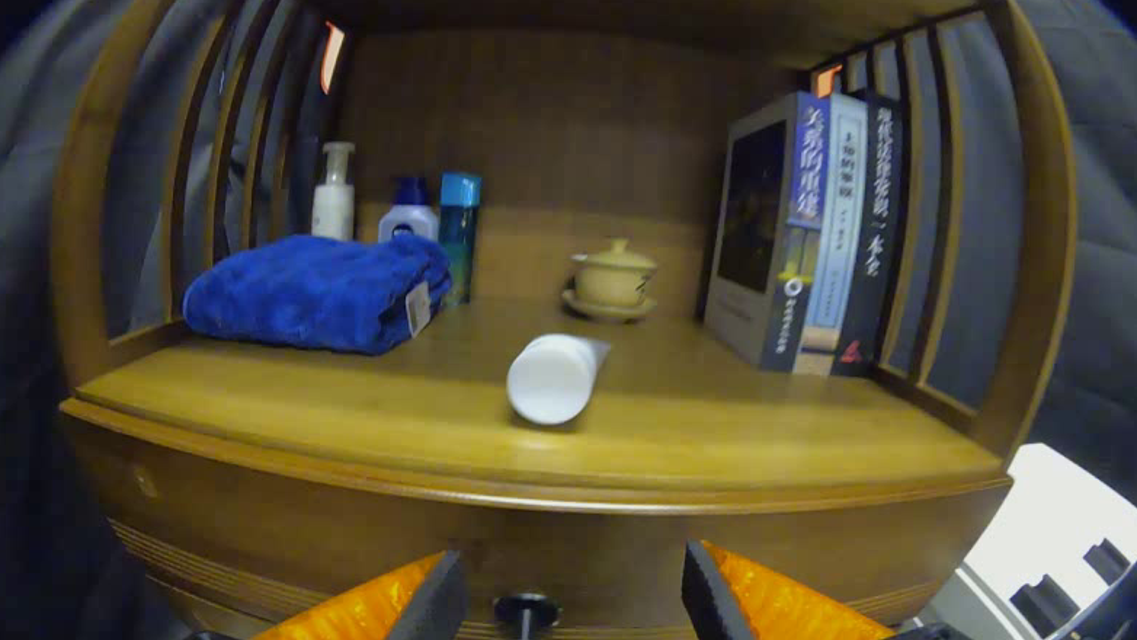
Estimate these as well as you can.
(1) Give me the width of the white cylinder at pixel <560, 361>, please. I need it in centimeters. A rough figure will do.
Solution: 4 cm
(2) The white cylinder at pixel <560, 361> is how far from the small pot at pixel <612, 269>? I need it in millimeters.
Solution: 257 mm
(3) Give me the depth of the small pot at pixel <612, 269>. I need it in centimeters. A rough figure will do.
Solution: 44 cm
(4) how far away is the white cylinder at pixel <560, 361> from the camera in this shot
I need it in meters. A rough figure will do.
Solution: 0.21 m
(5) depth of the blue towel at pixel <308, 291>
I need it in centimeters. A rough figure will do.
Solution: 27 cm
